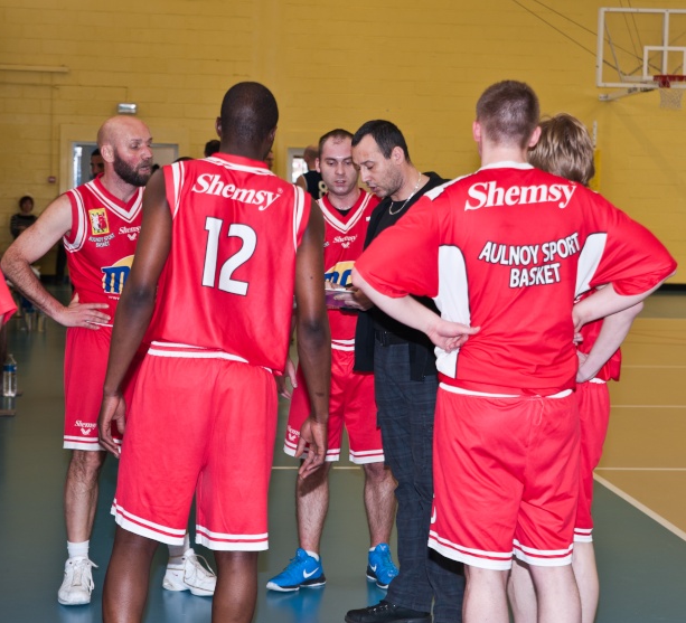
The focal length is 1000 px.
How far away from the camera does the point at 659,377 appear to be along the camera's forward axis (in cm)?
1029

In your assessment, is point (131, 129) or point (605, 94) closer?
point (131, 129)

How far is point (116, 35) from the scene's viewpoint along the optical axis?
17619 millimetres

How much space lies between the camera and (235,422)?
117 inches

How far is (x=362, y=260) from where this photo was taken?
285cm

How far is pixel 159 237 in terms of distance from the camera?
293 cm

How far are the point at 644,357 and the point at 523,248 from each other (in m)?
9.38

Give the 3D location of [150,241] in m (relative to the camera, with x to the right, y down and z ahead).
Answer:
(-0.56, -0.21, 2.93)

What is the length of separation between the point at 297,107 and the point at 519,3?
4.50 m

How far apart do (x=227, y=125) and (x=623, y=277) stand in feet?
4.23

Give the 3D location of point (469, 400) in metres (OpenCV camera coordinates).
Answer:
(0.36, 0.25, 2.84)

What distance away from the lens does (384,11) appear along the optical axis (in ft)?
59.1

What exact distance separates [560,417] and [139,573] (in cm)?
132

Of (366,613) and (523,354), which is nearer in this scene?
(523,354)

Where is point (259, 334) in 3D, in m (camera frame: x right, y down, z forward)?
(-0.25, 0.07, 3.02)

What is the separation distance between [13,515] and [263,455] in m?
2.90

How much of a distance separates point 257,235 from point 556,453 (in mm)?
1078

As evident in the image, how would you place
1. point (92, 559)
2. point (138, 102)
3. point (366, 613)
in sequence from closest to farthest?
point (366, 613), point (92, 559), point (138, 102)

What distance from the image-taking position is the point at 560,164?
3294 mm

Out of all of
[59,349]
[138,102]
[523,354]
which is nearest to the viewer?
[523,354]

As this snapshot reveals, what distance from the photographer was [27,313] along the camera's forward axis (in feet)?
43.2

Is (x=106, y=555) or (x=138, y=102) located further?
(x=138, y=102)

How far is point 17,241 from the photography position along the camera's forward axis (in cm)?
420
